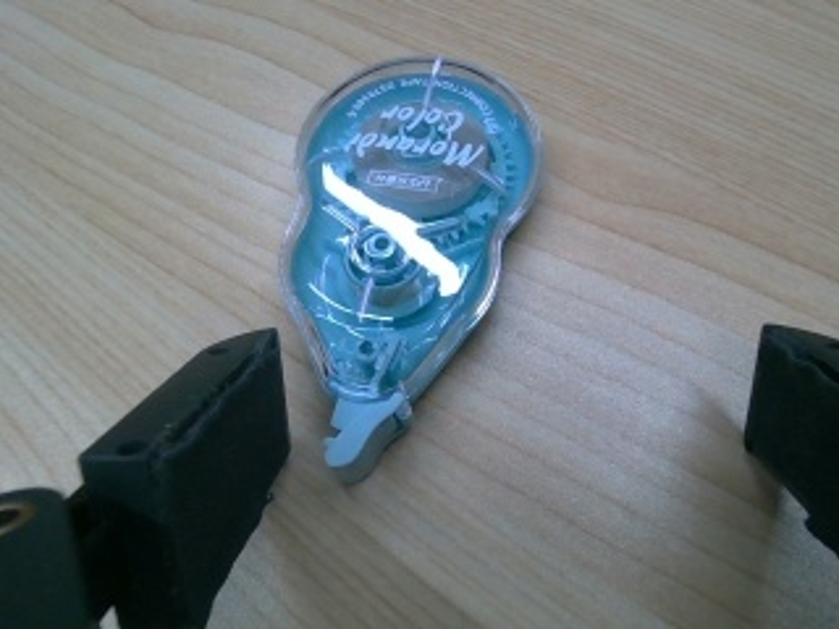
Query: Teleop here, how wide is the teal correction tape dispenser at <418, 150> so I can set the jaws? Give it in millimetres. Digits only.
Result: 41
Query: At what distance from the camera does the teal correction tape dispenser at <418, 150> appear? Give it in millimetres. Digits only.
Result: 115
